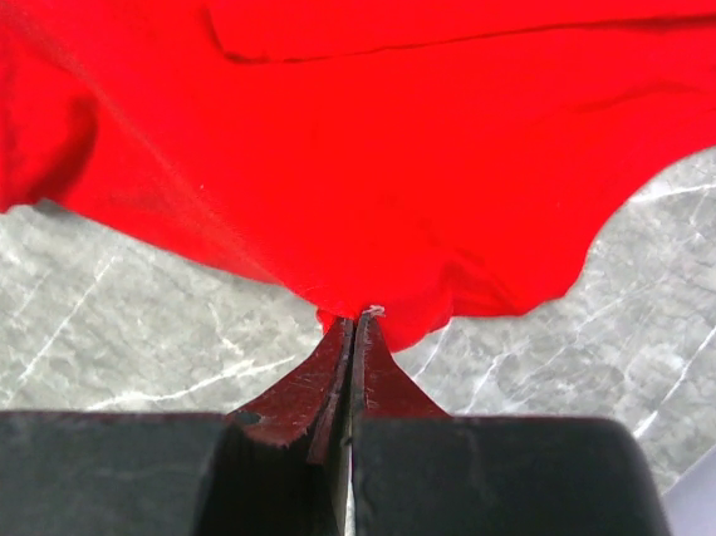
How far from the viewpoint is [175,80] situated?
23.0 centimetres

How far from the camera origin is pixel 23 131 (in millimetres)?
232

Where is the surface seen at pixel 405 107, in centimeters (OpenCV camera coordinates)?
(2.4, -8.0, 24.6)

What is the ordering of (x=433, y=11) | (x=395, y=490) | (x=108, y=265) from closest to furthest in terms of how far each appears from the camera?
1. (x=395, y=490)
2. (x=433, y=11)
3. (x=108, y=265)

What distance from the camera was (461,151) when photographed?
0.248 metres

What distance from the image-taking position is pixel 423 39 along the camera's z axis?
241 mm

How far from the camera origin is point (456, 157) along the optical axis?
24.8 centimetres

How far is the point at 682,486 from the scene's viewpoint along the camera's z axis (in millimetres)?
277

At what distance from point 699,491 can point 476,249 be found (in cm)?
19.7

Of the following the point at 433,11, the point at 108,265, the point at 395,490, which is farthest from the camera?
the point at 108,265

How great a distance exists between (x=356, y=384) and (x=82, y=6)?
0.224 meters

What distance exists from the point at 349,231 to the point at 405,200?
3.4cm

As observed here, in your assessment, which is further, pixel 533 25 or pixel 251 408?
pixel 533 25

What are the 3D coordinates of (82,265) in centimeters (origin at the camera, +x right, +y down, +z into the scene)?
(-14.7, -0.1, 26.7)

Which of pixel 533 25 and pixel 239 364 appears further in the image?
pixel 239 364

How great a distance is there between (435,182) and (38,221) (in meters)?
0.210

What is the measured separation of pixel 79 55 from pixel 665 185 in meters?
0.292

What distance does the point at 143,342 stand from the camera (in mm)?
272

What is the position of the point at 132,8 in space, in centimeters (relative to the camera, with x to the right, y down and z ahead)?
(-10.4, -12.0, 22.9)

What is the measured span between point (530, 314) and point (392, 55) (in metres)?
0.153

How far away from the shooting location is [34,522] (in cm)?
3.1

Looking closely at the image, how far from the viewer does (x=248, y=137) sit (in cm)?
23.7

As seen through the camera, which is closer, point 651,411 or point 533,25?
point 533,25
